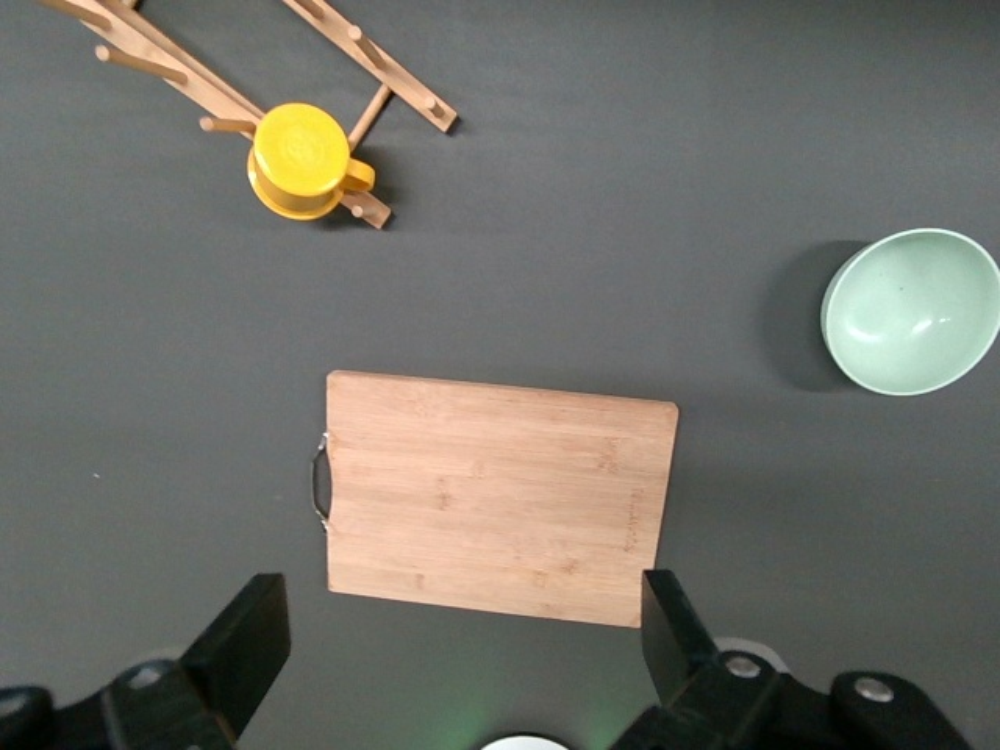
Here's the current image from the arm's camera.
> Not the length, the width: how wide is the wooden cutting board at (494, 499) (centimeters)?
32.7 centimeters
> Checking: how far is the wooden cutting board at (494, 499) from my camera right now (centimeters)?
59.6 centimeters
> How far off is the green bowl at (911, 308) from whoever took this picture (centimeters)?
52.2 centimeters
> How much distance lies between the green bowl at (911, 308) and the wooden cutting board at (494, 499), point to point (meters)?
0.412 meters
